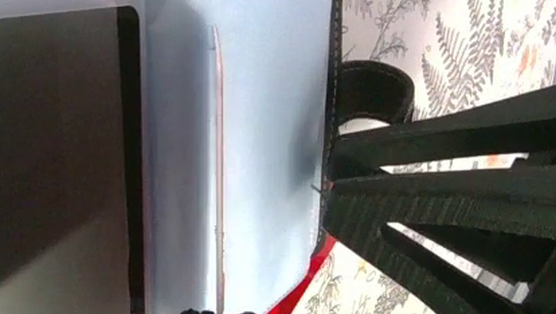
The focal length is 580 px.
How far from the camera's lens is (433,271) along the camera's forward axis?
158 millimetres

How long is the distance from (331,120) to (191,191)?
0.207 feet

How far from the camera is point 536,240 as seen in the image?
0.561 feet

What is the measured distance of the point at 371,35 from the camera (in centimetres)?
21.0

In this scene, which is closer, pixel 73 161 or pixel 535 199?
pixel 73 161

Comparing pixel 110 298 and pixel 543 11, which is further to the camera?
pixel 543 11

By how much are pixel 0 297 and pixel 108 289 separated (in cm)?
2.6

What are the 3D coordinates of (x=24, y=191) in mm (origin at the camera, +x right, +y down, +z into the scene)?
(-43, 6, 95)

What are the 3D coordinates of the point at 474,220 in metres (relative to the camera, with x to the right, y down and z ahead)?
(0.046, 0.015, 0.144)

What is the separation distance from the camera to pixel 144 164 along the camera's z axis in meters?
0.122

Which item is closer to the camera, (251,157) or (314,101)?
(251,157)

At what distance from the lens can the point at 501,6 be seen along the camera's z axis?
0.335 m

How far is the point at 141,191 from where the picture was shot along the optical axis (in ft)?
0.405

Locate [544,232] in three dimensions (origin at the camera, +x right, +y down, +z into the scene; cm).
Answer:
(5.9, 1.7, 13.8)

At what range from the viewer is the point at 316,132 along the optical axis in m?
0.167

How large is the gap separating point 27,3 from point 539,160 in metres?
0.146

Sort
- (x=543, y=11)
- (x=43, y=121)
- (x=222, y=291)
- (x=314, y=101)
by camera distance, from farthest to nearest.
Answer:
(x=543, y=11)
(x=314, y=101)
(x=222, y=291)
(x=43, y=121)

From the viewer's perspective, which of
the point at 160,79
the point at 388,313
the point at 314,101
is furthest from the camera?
the point at 388,313

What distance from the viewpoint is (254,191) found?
0.144m

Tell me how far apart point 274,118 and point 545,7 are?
349 millimetres

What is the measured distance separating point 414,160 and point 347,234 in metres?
0.031

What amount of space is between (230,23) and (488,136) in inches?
3.32

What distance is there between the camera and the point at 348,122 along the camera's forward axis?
207mm
